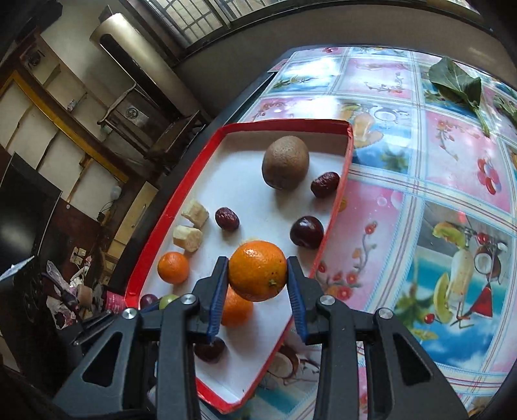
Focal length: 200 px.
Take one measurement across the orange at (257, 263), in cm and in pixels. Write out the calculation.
Physical size: about 3.5 cm
Edge pixels: (256, 301), (258, 240)
Size in pixels = sqrt((258 - 256)^2 + (301 - 240)^2) = 61 px
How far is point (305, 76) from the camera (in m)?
0.32
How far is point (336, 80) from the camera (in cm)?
27.1
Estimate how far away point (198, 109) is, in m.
1.69
